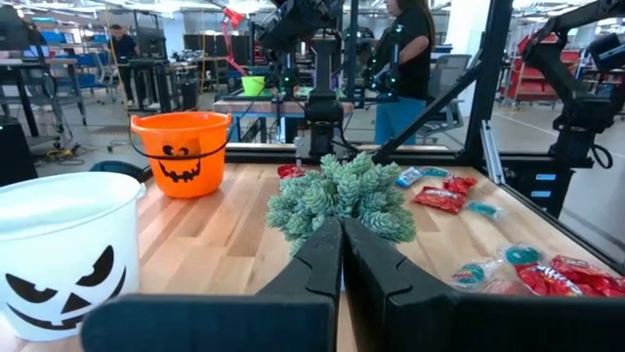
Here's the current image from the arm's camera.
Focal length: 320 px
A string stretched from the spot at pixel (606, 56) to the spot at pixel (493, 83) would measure 21.7 cm.
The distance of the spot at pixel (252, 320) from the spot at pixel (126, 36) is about 565.0 cm.
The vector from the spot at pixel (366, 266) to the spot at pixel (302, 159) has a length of 68.2 cm.
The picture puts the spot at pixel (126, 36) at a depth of 453.3 cm.
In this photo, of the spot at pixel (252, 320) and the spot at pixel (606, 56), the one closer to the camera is the spot at pixel (252, 320).
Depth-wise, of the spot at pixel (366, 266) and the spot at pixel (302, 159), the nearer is the spot at pixel (366, 266).
